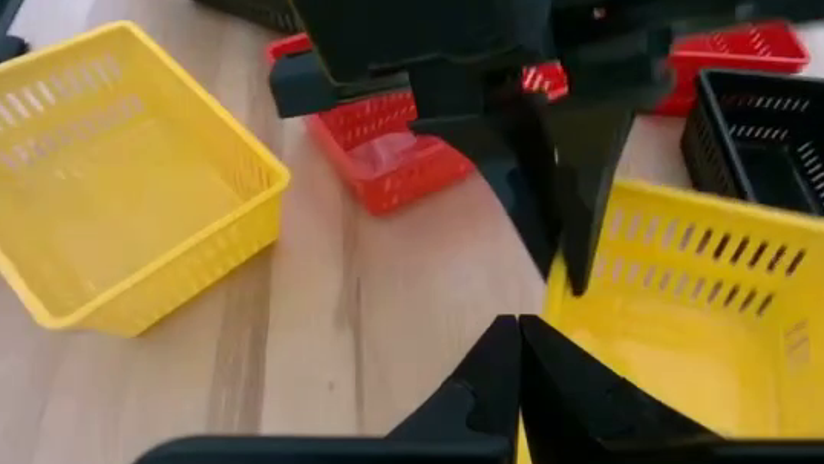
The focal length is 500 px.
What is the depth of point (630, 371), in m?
0.219
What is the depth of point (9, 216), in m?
0.246
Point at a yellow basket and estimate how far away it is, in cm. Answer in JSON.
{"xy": [130, 186], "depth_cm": 28.3}
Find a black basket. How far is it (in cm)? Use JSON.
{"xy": [788, 149], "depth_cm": 35.5}
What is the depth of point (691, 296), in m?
0.226
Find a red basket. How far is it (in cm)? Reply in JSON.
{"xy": [398, 167], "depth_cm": 26.1}
